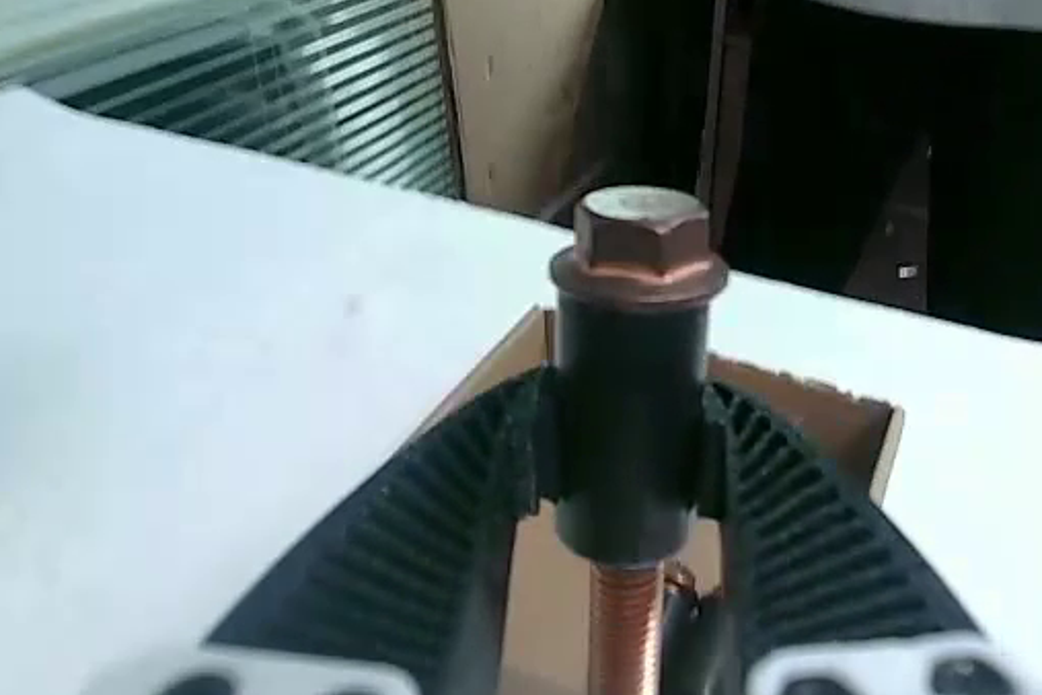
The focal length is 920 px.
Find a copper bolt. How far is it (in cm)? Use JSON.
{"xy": [623, 595], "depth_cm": 14.0}
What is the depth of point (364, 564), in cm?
9.3
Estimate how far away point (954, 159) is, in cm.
85.2
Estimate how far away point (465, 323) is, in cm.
48.6
